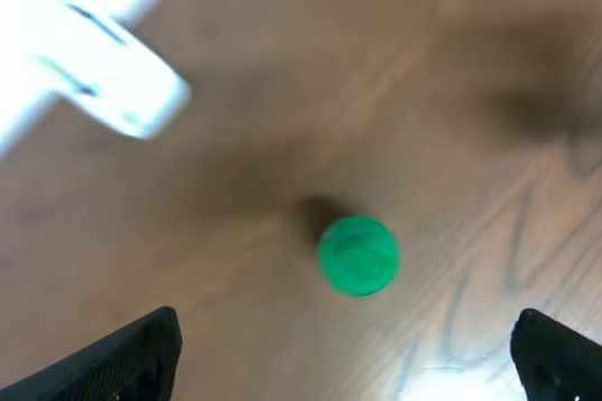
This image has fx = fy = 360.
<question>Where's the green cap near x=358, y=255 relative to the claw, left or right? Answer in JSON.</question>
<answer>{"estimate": "right"}</answer>
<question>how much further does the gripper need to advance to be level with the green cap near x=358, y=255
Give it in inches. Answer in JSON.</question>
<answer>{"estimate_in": 6.8}</answer>
